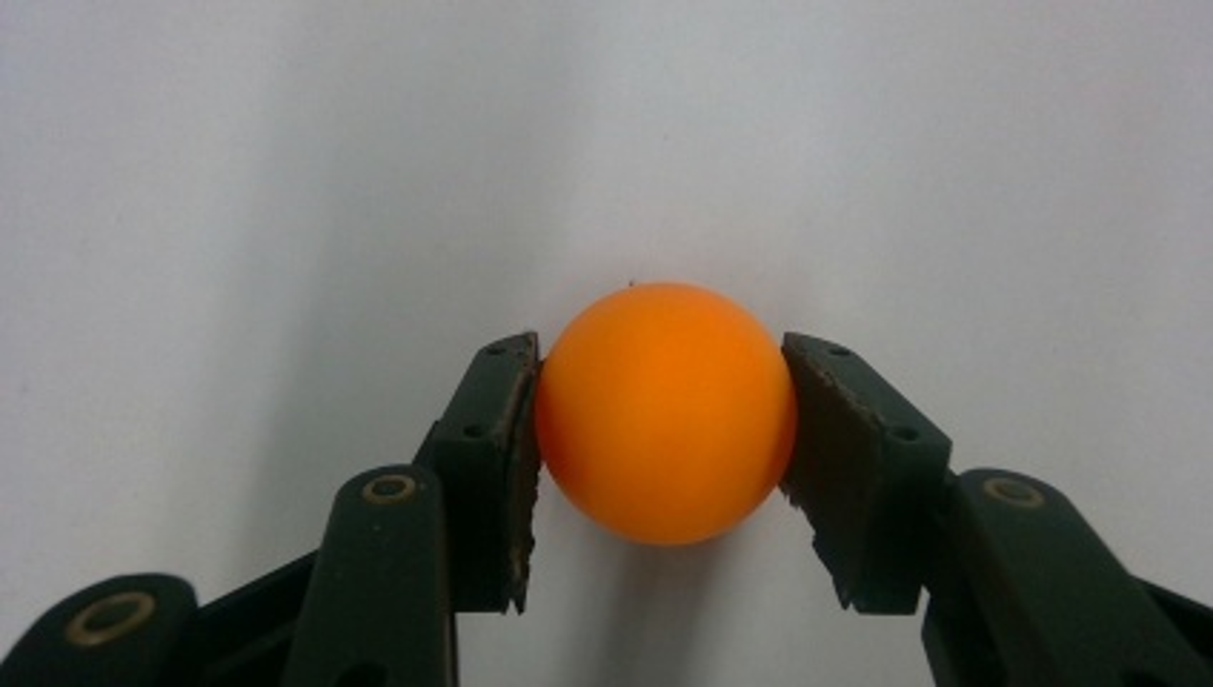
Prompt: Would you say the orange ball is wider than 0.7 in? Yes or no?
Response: yes

